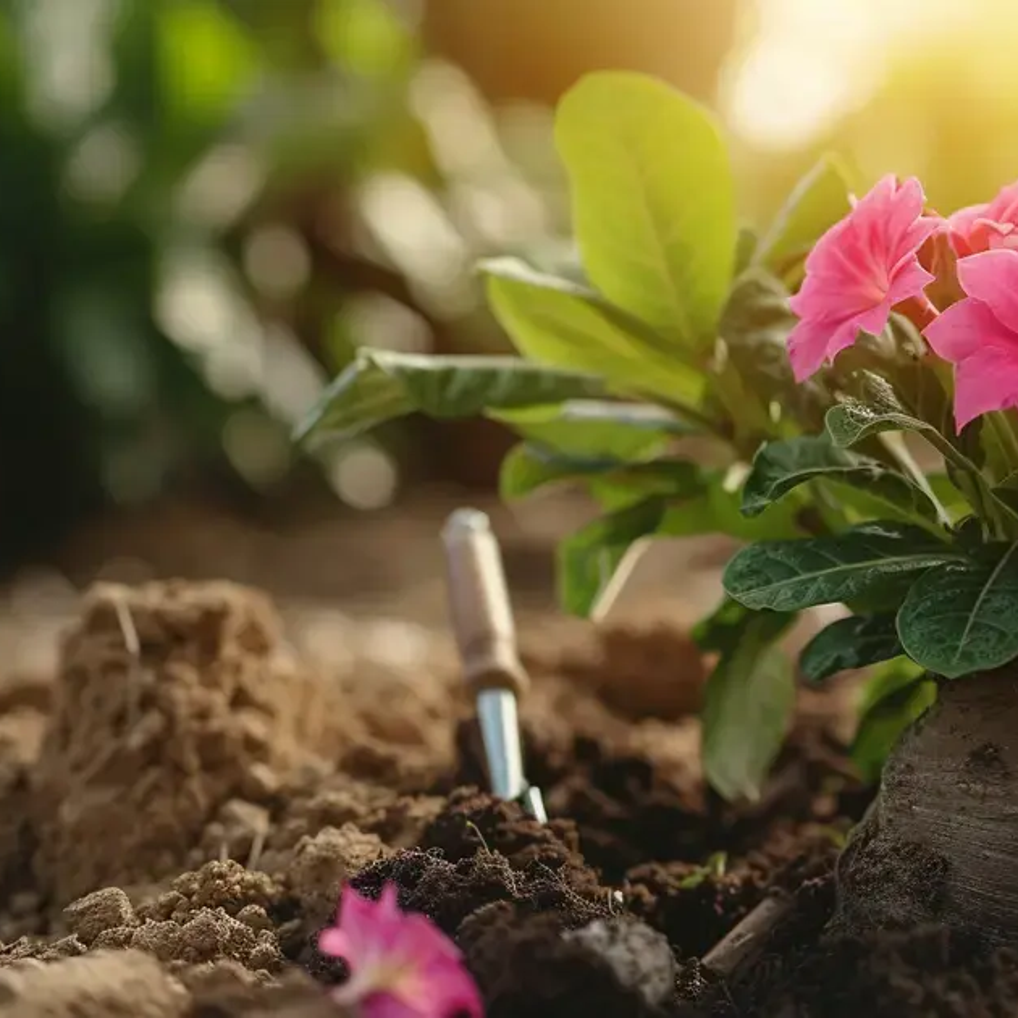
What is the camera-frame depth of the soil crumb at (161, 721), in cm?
99.3
